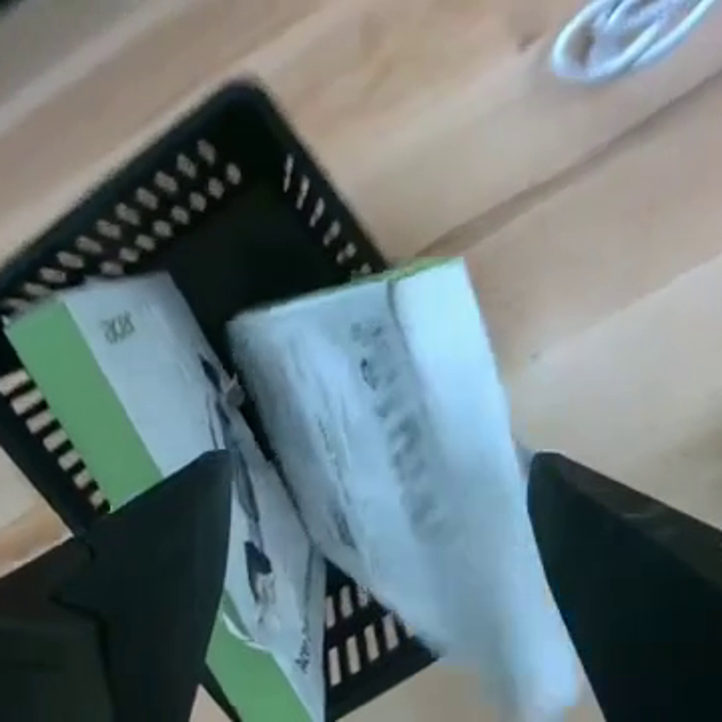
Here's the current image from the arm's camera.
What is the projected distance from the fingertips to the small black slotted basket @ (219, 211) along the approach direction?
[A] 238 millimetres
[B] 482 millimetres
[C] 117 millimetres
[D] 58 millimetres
[C] 117 millimetres
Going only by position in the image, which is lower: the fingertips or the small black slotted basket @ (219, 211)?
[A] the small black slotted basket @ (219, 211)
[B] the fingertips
[B] the fingertips
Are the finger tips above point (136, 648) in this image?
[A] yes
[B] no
[A] yes
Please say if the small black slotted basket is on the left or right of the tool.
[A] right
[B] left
[B] left
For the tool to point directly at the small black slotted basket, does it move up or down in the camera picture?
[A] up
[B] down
[A] up
